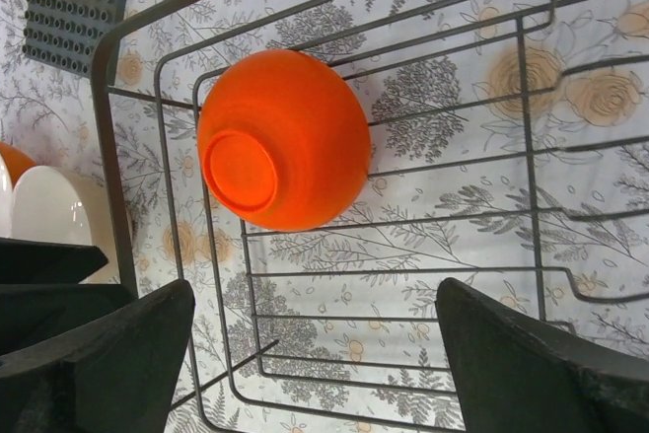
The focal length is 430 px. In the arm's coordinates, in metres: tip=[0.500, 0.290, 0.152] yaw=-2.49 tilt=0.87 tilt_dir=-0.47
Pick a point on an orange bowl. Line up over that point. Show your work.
Orange bowl: at (282, 132)
Spot straight below the gripper: (420, 239)
Error right in the picture ≈ -0.050 m
Error up in the picture ≈ 0.062 m
Picture right, in the arm's axes = (cos(yaw), sin(yaw)) = (cos(-2.49), sin(-2.49)) = (-0.795, -0.606)
Picture up, in the arm's axes = (-sin(yaw), cos(yaw)) = (0.606, -0.795)
Move = error right × picture right + error up × picture up = -0.050 × (-0.795, -0.606) + 0.062 × (0.606, -0.795) = (0.077, -0.019) m
New position = tip + move = (0.500, 0.290) + (0.077, -0.019) = (0.577, 0.271) m
Length of the move = √(0.077² + (-0.019)²) = 0.079 m
Lined up before moving (within 0.02 m)? 0.079 ≥ 0.02, so no
